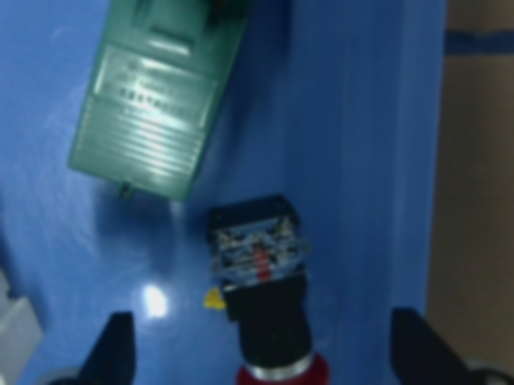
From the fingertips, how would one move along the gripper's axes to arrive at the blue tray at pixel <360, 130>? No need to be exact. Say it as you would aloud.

right by four centimetres / up by seven centimetres / forward by two centimetres

